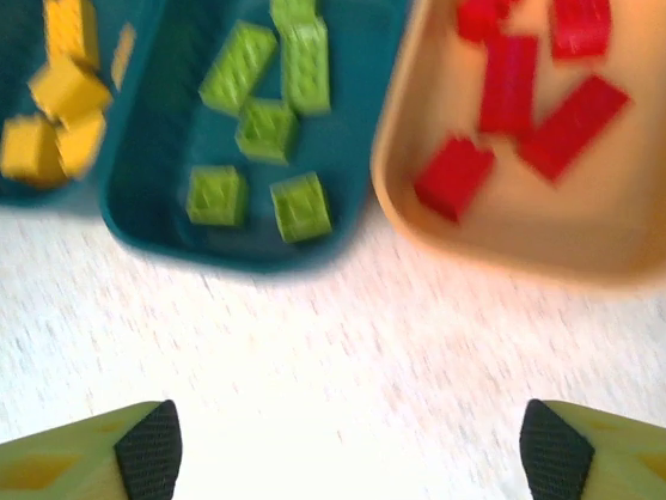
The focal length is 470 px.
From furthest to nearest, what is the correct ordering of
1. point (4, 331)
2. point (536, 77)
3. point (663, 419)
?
point (4, 331), point (536, 77), point (663, 419)

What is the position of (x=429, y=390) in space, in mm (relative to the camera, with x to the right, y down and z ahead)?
(58, 84, 277)

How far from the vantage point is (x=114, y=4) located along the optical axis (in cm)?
40.1

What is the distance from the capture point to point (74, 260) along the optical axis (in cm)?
35.7

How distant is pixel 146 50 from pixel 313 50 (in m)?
0.110

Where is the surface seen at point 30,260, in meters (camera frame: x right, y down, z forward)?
(-0.236, 0.008, 0.367)

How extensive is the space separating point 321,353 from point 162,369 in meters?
0.112

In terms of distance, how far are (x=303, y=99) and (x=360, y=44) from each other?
6.1cm

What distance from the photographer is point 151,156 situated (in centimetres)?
31.8

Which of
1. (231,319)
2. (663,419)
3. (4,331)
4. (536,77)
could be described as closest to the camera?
(663,419)

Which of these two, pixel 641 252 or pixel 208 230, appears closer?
pixel 641 252

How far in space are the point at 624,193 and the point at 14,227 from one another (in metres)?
0.441

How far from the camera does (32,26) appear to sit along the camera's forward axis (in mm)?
395

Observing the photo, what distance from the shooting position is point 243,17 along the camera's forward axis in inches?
14.28

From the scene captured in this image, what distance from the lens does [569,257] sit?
0.893ft

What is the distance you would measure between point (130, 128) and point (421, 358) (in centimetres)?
23.2

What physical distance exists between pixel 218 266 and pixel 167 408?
0.171m

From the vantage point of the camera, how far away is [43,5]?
15.73 inches

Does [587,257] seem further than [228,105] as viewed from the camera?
No

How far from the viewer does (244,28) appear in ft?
1.133

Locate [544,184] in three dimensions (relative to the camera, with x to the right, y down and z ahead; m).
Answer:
(0.131, -0.040, 0.285)

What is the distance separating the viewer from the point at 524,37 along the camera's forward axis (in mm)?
288

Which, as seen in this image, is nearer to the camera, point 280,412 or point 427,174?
point 427,174
